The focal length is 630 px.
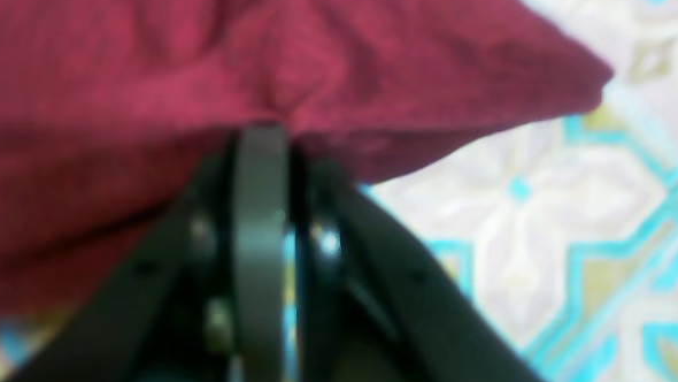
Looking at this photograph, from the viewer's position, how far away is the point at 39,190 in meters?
0.14

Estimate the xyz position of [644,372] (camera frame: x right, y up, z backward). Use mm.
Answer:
(87, -53, -190)

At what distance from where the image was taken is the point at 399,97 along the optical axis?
6.32 inches

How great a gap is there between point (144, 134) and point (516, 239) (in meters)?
0.11

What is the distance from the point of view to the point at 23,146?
141 millimetres

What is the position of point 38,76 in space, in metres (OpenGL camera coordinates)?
(-0.072, 0.027, -0.144)

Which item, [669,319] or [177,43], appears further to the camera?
[669,319]

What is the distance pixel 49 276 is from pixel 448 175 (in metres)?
0.11

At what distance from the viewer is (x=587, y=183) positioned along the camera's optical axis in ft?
0.64

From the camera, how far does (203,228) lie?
0.299 feet

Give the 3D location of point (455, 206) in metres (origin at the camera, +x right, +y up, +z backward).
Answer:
(0.033, -0.005, -0.189)

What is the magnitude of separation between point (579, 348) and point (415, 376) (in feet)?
0.44

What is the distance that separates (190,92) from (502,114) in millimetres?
79

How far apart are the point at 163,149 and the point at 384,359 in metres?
0.08

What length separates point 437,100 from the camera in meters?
0.16

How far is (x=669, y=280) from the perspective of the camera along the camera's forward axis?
0.638 ft

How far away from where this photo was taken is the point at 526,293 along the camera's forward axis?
7.43 inches

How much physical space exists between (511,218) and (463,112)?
4.3 cm

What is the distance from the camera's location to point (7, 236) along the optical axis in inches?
5.37
